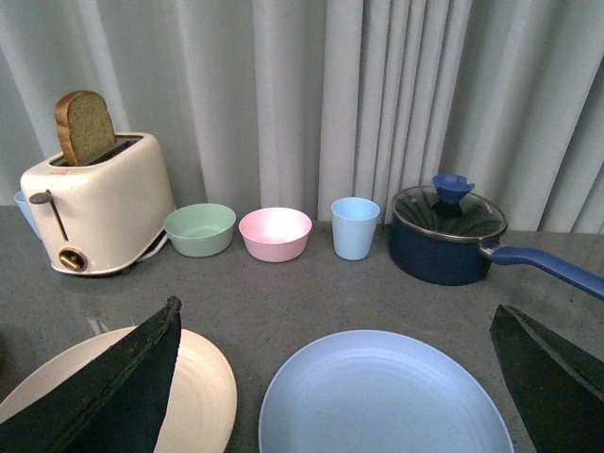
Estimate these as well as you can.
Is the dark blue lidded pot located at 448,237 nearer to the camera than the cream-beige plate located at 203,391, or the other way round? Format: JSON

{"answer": "cream-beige plate"}

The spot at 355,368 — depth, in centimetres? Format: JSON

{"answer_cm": 41.2}

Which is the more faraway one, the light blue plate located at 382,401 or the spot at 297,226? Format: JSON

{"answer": "spot at 297,226"}

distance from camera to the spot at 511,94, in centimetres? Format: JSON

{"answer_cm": 57.5}

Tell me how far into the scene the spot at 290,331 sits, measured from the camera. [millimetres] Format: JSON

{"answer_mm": 470}

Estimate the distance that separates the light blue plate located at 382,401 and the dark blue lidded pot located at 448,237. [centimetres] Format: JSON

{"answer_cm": 23.9}

